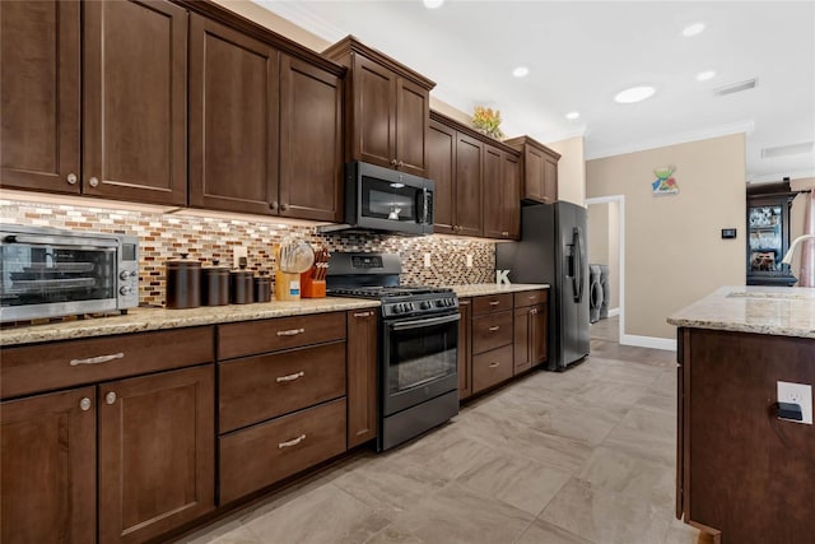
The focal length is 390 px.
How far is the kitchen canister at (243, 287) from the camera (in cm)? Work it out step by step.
Edges: (241, 269), (241, 304)
True span ≈ 17.9 cm
Span in the image = 304 - 269 = 35 px
Depth = focal length · true span / span in the image = 390 · 17.9 / 35 = 199.5 cm
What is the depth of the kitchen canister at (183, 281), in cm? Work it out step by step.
Edges: (183, 253), (182, 309)
True span ≈ 26.0 cm
Span in the image = √((183 - 182)² + (309 - 253)²) = 56 px
Depth = focal length · true span / span in the image = 390 · 26.0 / 56 = 181.1 cm
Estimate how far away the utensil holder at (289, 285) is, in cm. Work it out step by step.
Edges: (281, 270), (281, 301)
True span ≈ 17.8 cm
Span in the image = 301 - 270 = 31 px
Depth = focal length · true span / span in the image = 390 · 17.8 / 31 = 223.9 cm
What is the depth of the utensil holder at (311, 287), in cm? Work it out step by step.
Edges: (300, 286), (326, 286)
True span ≈ 16.3 cm
Span in the image = 326 - 300 = 26 px
Depth = focal length · true span / span in the image = 390 · 16.3 / 26 = 244.5 cm
